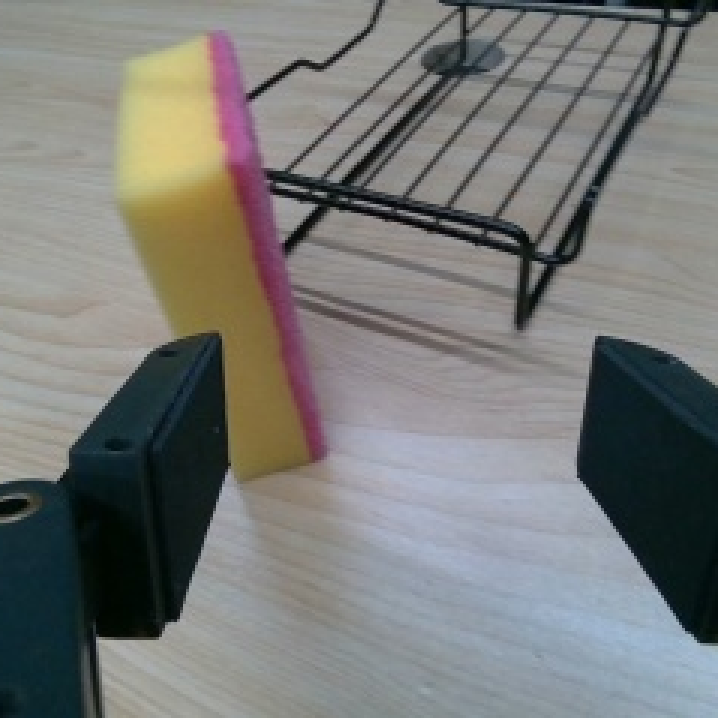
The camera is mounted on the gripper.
<question>How is the sponge positioned relative to the camera? Give its x, y, z in cm, where the axes are x right, y down, z forward.</question>
<answer>[-3.1, -2.6, 13.9]</answer>
